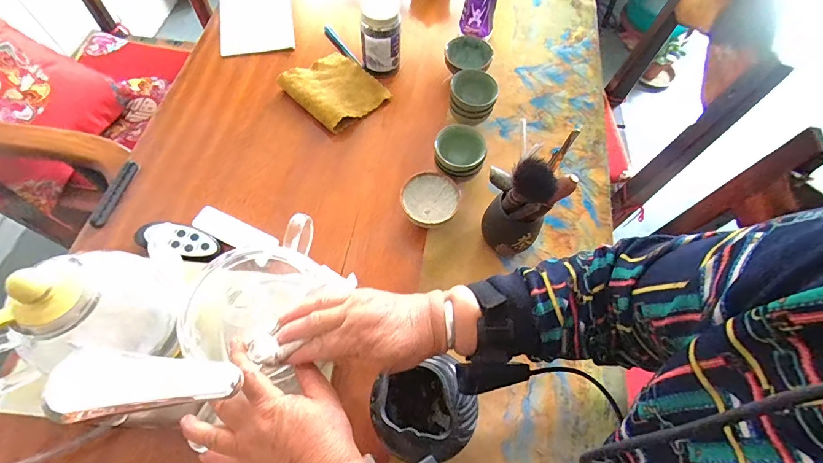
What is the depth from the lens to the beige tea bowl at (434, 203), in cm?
60.8
